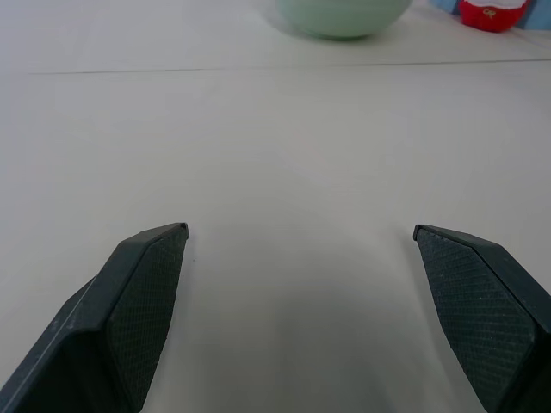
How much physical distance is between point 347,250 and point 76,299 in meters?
0.080

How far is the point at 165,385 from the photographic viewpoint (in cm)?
8.0

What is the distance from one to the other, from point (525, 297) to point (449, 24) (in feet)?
1.160

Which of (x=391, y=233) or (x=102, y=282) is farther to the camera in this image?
(x=391, y=233)

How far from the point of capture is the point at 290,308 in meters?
0.099

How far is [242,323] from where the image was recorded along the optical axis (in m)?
0.095

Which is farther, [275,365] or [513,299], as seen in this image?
[275,365]

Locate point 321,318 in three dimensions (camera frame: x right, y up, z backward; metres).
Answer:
(0.013, -0.032, -0.098)

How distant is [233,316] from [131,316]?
37mm

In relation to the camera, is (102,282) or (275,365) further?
(275,365)

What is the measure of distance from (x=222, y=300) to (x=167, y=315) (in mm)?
19

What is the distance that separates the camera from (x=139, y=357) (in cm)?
6.6

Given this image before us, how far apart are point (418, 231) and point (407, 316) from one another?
2.5 centimetres

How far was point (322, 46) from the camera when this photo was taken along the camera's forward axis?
257 mm

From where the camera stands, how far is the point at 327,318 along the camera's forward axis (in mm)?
98

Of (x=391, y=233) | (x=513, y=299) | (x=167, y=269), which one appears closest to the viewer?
(x=513, y=299)

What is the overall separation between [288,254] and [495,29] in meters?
0.350

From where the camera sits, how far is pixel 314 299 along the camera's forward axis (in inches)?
4.01

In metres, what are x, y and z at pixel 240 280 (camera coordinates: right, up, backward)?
(-0.010, -0.022, -0.103)

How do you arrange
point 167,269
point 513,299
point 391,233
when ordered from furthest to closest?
1. point 391,233
2. point 167,269
3. point 513,299

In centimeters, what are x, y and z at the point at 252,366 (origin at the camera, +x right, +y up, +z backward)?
(-0.6, -4.1, -8.8)

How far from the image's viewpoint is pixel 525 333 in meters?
0.058

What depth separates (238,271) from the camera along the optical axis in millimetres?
105
